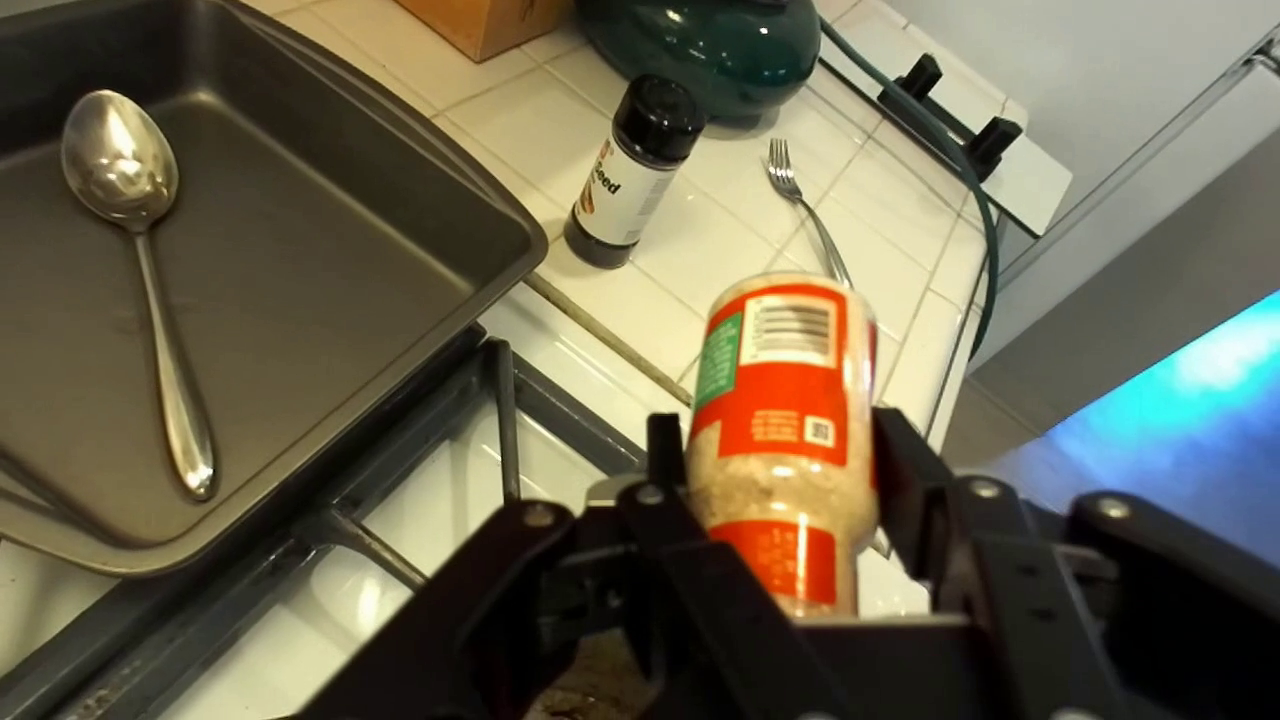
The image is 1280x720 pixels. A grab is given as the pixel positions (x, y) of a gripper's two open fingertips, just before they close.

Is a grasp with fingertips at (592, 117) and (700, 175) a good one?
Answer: Yes

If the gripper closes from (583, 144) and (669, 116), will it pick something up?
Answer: Yes

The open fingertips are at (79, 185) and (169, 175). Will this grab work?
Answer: No

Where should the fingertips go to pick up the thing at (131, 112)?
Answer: [[106, 303], [193, 288]]

